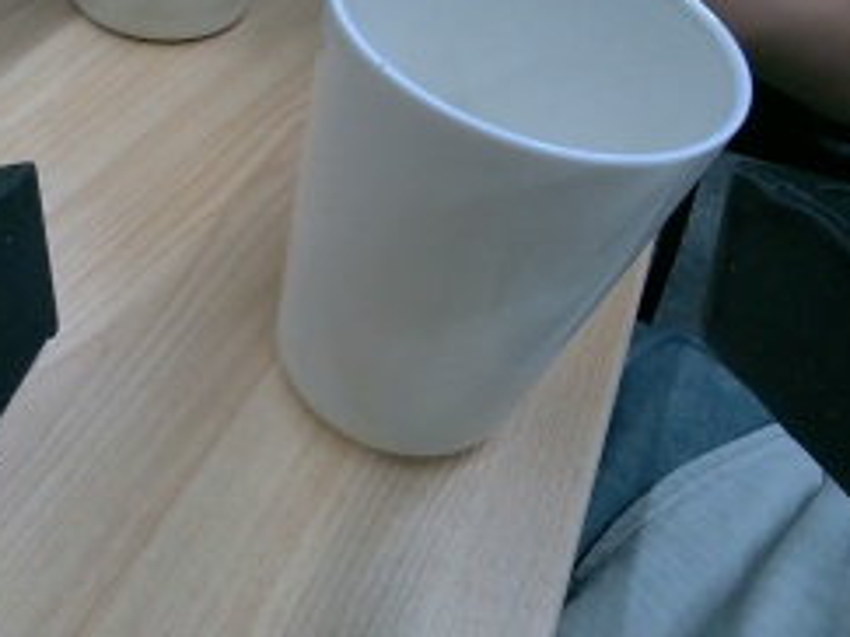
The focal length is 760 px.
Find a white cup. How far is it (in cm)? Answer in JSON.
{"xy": [533, 85], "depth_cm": 16.5}
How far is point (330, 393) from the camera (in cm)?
17.0
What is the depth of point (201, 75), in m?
0.266
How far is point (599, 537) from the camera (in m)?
0.259
